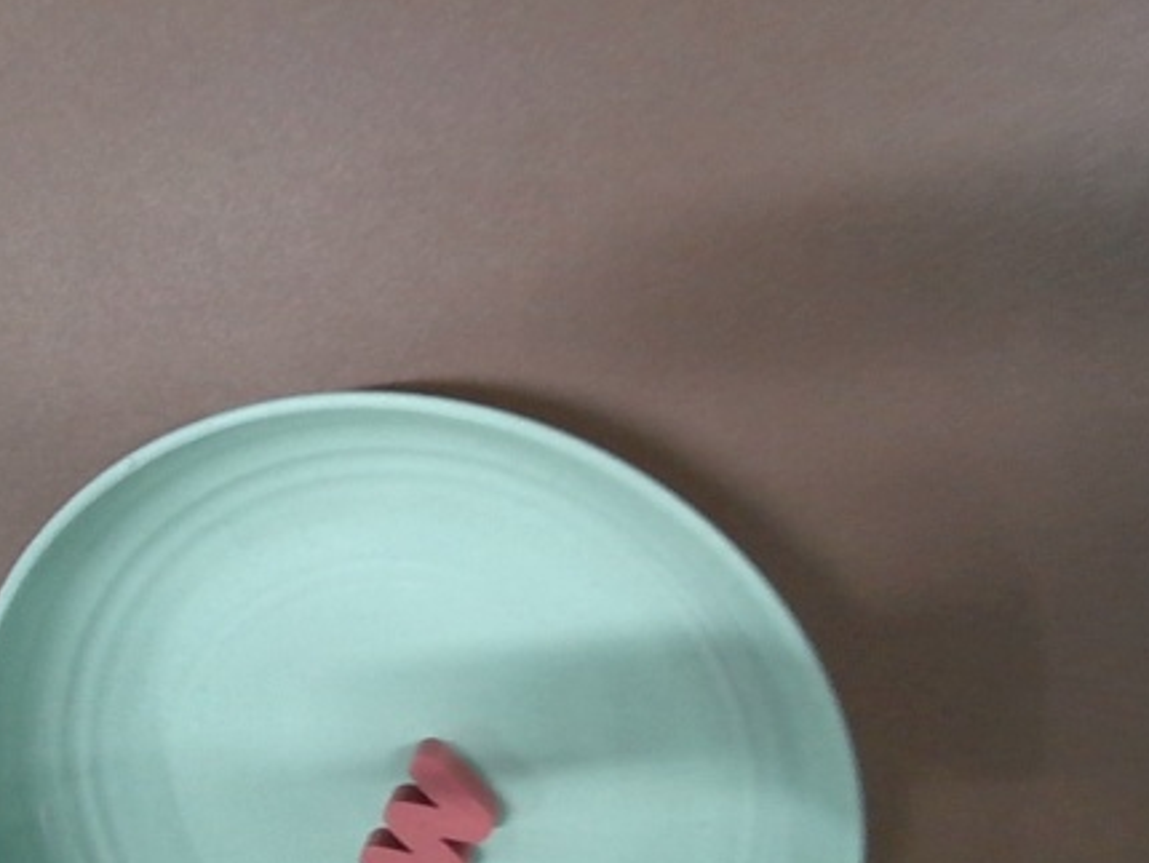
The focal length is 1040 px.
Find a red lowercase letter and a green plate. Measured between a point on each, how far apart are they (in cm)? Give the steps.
Red lowercase letter: at (431, 818), depth: about 23.9 cm
Green plate: at (215, 634), depth: about 24.1 cm
Gap in the image plane: about 6.6 cm
Depth gap = 24.1 - 23.9 = 0.2 cm
Straight-line distance = sqrt(gap in the image plane^2 + depth gap^2) = sqrt(6.6^2 + 0.2^2) = 6.6 cm
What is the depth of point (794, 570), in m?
0.22
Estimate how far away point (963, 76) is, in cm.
19.0
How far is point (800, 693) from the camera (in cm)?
20.7
